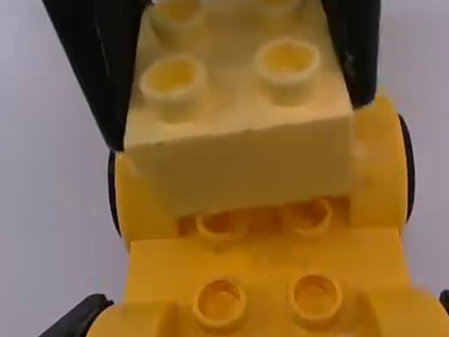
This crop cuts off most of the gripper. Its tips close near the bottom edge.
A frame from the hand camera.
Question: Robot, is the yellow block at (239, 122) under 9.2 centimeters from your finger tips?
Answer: Yes

